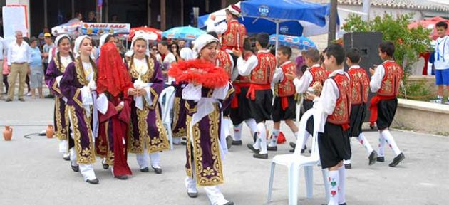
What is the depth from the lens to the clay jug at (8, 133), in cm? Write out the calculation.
Opposite edges: (8, 125), (7, 141)
Real size across the view ≈ 24.5 cm
Size in the image = sqrt((8 - 7)^2 + (141 - 125)^2) = 16 px
Focal length ≈ 660 px
Depth = focal length * real size / size in the image = 660 * 24.5 / 16 = 1010.6 cm
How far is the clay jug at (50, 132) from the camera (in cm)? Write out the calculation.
Opposite edges: (49, 124), (49, 138)
Real size across the view ≈ 22.0 cm
Size in the image = 138 - 124 = 14 px
Depth = focal length * real size / size in the image = 660 * 22.0 / 14 = 1037.1 cm
